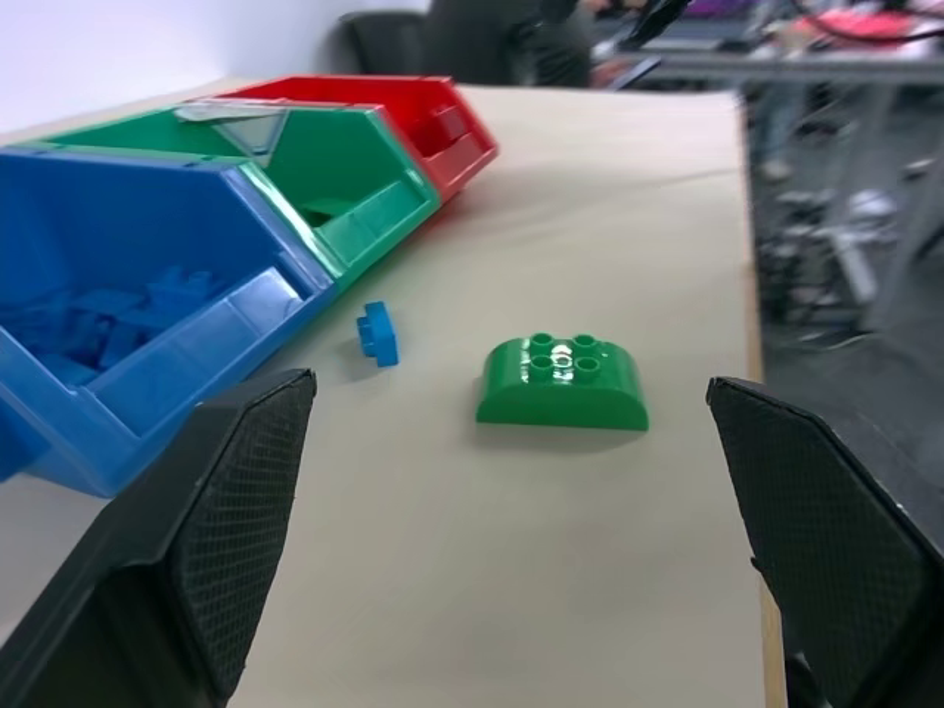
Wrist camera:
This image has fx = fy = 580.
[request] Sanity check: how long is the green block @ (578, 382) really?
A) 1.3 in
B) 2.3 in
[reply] B) 2.3 in
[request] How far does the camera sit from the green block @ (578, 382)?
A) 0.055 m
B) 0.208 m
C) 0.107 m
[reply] B) 0.208 m
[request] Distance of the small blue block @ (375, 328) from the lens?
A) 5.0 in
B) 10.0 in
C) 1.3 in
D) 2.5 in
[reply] B) 10.0 in
